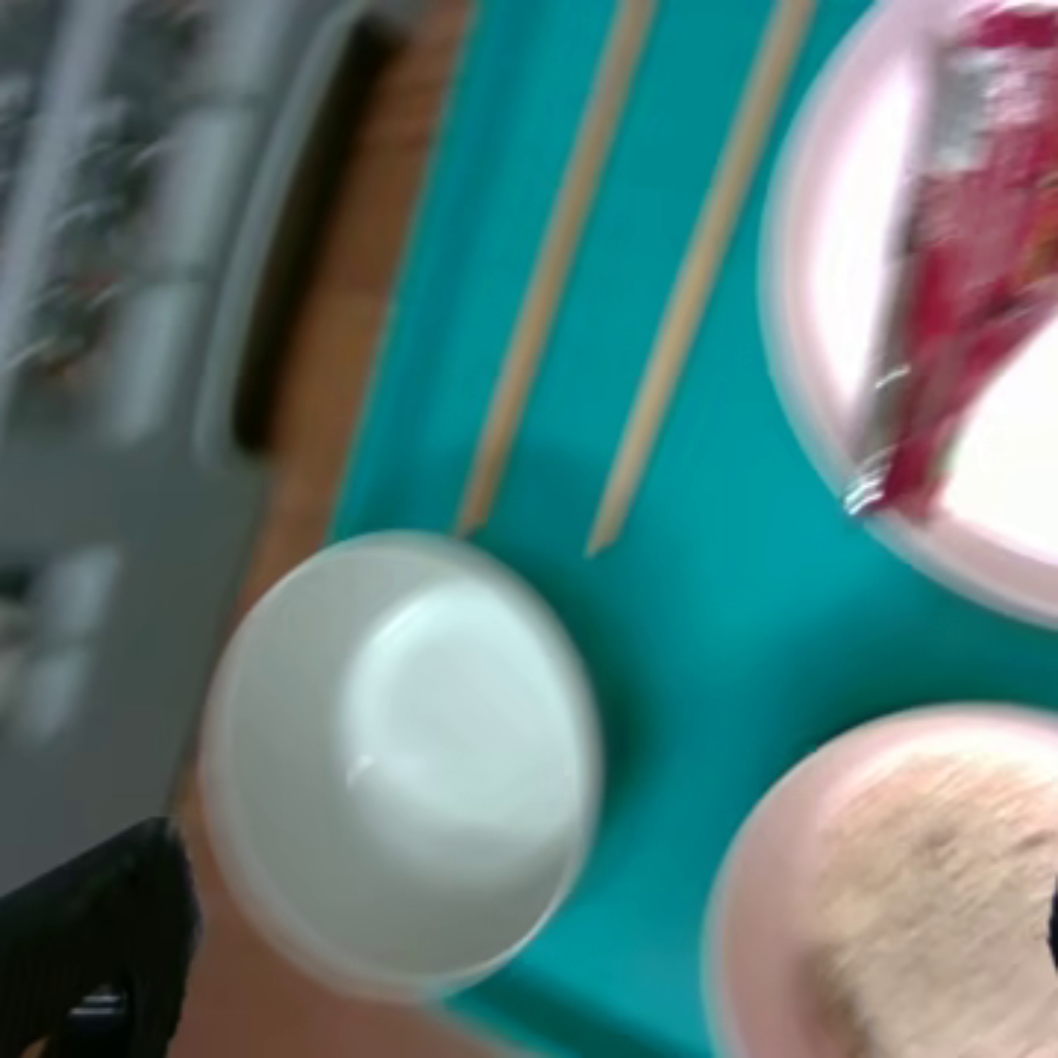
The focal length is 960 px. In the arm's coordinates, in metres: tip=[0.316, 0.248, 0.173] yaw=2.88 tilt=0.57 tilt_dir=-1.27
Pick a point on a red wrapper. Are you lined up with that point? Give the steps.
Red wrapper: at (1050, 86)
Spot straight below the gripper: (830, 680)
Error right in the picture ~ 0.056 m
Error up in the picture ~ 0.148 m
Picture right, in the arm's axes = (cos(yaw), sin(yaw)) = (cos(2.88), sin(2.88)) = (-0.966, 0.259)
Picture up, in the arm's axes = (-sin(yaw), cos(yaw)) = (-0.259, -0.966)
Move = error right * picture right + error up * picture up = 0.056 * (-0.966, 0.259) + 0.148 * (-0.259, -0.966) = (-0.092, -0.128) m
Goal = tip + move = (0.316, 0.248) + (-0.092, -0.128) = (0.224, 0.120) m
Distance to move = sqrt((-0.092)**2 + (-0.128)**2) = 0.158 m
Lined up (within 0.02 m)? 0.158 >= 0.02, so no
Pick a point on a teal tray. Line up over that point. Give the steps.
Teal tray: at (762, 633)
Spot straight below the gripper: (830, 680)
Error right in the picture ~ -0.019 m
Error up in the picture ~ 0.013 m
Picture right, in the arm's axes = (cos(yaw), sin(yaw)) = (cos(2.88), sin(2.88)) = (-0.966, 0.259)
Picture up, in the arm's axes = (-sin(yaw), cos(yaw)) = (-0.259, -0.966)
Move = error right * picture right + error up * picture up = -0.019 * (-0.966, 0.259) + 0.013 * (-0.259, -0.966) = (0.015, -0.017) m
Goal = tip + move = (0.316, 0.248) + (0.015, -0.017) = (0.331, 0.231) m
Distance to move = sqrt(0.015**2 + (-0.017)**2) = 0.023 m
Lined up before moving (within 0.02 m)? 0.023 >= 0.02, so no
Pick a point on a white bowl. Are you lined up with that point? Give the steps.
White bowl: at (404, 750)
Spot straight below the gripper: (830, 680)
Error right in the picture ~ -0.132 m
Error up in the picture ~ -0.027 m
Picture right, in the arm's axes = (cos(yaw), sin(yaw)) = (cos(2.88), sin(2.88)) = (-0.966, 0.259)
Picture up, in the arm's axes = (-sin(yaw), cos(yaw)) = (-0.259, -0.966)
Move = error right * picture right + error up * picture up = -0.132 * (-0.966, 0.259) + (-0.027) * (-0.259, -0.966) = (0.135, -0.008) m
Goal = tip + move = (0.316, 0.248) + (0.135, -0.008) = (0.451, 0.240) m
Distance to move = sqrt(0.135**2 + (-0.008)**2) = 0.135 m
Lined up (within 0.02 m)? 0.135 >= 0.02, so no
